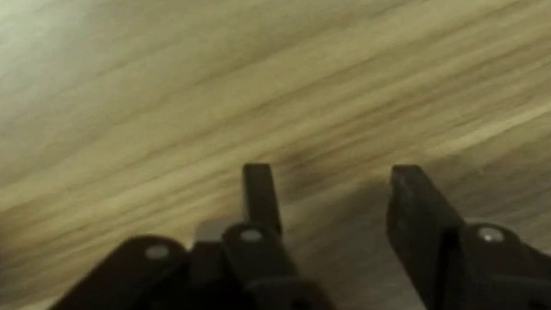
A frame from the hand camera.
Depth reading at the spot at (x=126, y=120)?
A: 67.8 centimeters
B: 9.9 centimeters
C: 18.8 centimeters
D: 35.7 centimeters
C
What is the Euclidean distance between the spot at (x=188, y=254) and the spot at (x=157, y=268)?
1.2 centimeters
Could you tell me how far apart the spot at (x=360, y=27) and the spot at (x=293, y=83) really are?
2.5 centimeters
